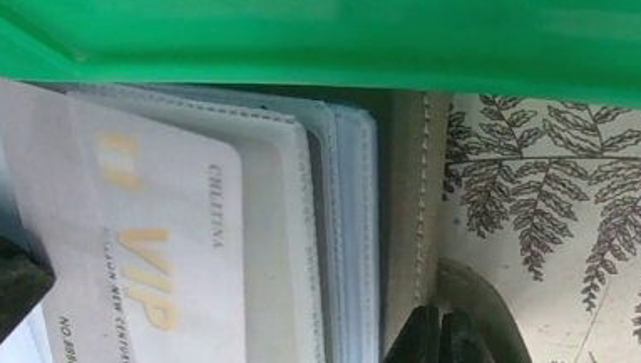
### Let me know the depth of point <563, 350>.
0.148 m from the camera.

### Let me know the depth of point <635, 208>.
0.129 m from the camera.

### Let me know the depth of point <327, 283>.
0.140 m from the camera.

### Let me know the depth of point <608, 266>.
0.136 m from the camera.

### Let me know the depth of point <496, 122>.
0.130 m from the camera.

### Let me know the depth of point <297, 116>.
0.129 m from the camera.

